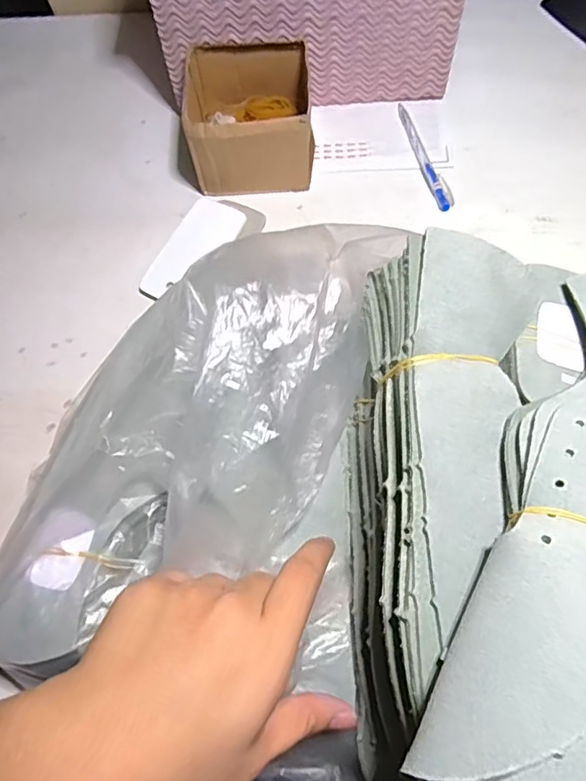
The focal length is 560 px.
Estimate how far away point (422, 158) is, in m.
0.507
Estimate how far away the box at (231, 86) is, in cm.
49.8
